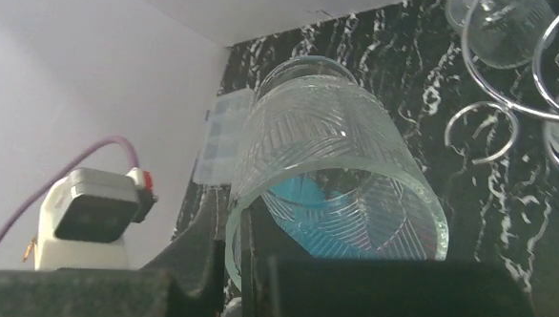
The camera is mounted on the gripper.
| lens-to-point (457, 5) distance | 13.4 inches. |
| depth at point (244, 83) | 37.3 inches. |
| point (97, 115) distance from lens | 34.9 inches. |
